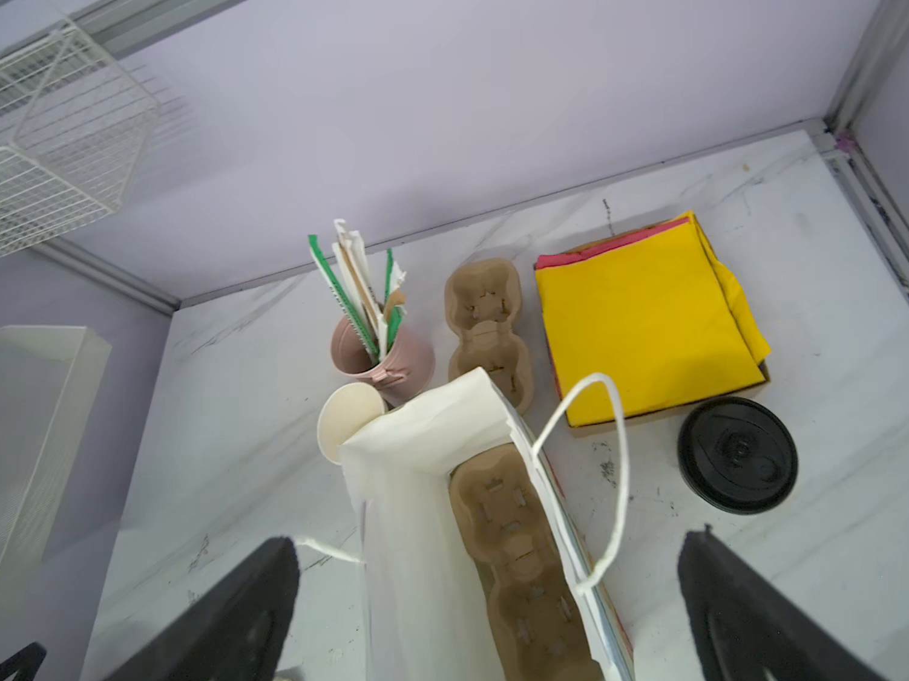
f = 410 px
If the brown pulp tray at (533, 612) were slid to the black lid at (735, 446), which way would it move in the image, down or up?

Up

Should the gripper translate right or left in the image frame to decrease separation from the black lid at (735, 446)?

Right

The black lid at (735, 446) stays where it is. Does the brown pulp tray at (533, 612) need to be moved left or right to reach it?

Right

